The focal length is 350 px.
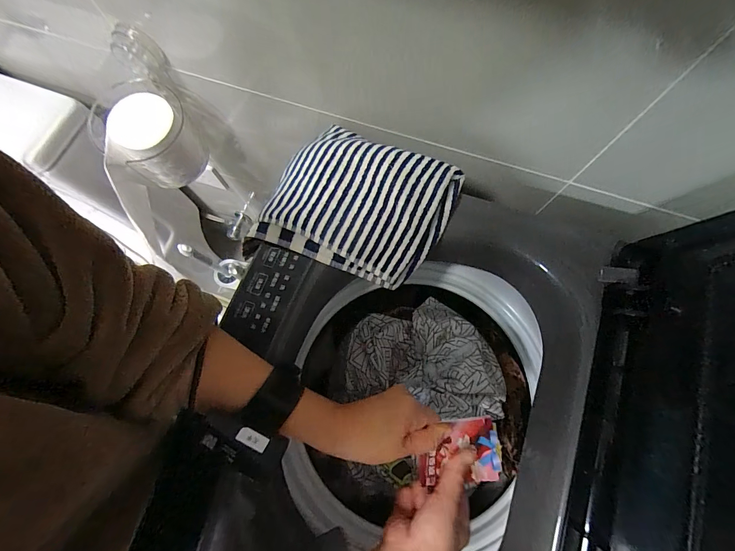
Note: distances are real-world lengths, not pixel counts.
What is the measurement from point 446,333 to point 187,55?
0.54 meters

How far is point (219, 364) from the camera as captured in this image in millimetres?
306

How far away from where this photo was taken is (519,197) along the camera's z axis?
459 millimetres

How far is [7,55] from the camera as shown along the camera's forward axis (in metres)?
0.58

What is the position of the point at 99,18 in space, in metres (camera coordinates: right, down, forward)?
(-0.326, -0.313, 0.418)

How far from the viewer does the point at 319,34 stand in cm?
38.4

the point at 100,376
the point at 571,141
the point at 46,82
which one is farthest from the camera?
the point at 46,82

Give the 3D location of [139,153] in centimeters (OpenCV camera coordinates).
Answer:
(-31.5, -16.9, 47.7)

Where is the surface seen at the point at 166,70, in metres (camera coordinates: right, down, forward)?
(-0.279, -0.285, 0.477)

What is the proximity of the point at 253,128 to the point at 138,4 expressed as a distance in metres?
0.19

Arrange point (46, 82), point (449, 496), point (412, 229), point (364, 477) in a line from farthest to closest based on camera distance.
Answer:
point (46, 82) → point (364, 477) → point (412, 229) → point (449, 496)

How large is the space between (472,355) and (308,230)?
1.041 feet

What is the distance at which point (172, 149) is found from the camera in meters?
0.49

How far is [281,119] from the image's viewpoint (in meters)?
0.50

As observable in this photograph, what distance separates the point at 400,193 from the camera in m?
0.38

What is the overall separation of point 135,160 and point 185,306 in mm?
316

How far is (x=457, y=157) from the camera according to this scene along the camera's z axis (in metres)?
0.43

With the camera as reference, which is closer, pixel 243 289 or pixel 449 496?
pixel 449 496

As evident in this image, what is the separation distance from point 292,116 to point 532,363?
1.540 ft

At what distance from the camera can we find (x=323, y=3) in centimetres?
33.5

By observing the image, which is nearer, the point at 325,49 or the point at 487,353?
the point at 325,49

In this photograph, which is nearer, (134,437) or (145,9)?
(134,437)

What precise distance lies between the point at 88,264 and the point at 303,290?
19.8 centimetres
